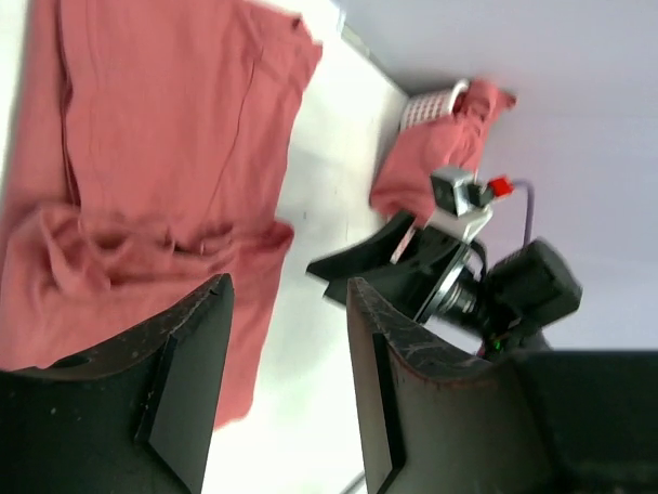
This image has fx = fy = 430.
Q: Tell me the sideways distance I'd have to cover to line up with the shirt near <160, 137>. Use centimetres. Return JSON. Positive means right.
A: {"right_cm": -9.9}
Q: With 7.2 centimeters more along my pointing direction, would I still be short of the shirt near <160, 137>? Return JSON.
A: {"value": true}
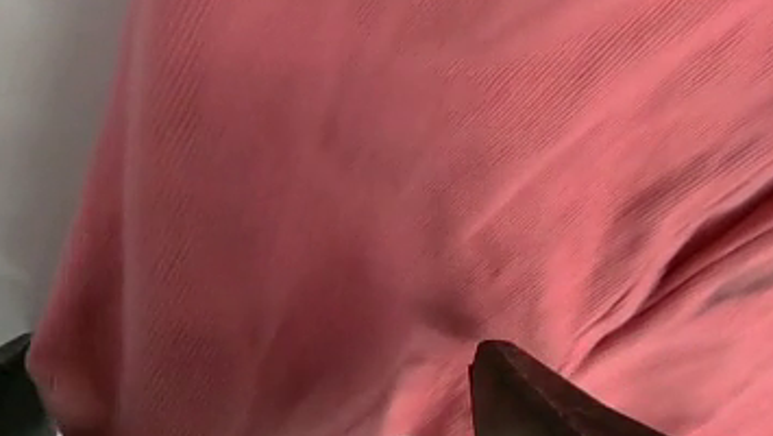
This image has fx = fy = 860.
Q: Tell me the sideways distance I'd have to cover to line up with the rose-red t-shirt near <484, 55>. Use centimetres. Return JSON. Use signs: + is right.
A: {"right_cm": 3.1}
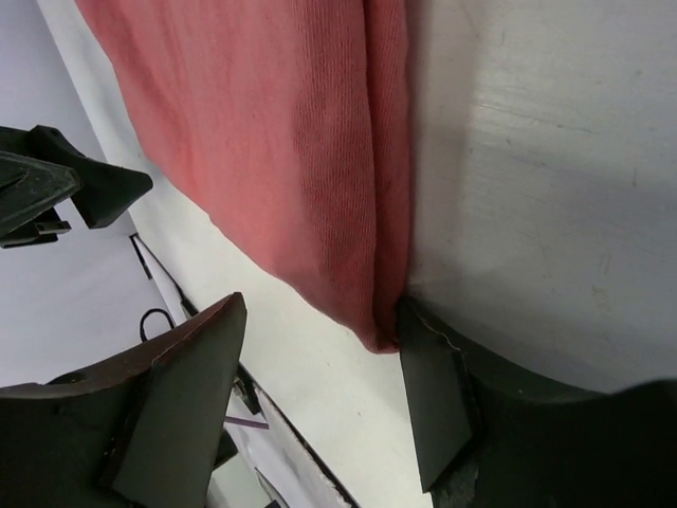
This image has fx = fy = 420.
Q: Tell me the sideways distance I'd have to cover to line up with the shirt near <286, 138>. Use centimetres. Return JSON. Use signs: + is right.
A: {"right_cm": -0.8}
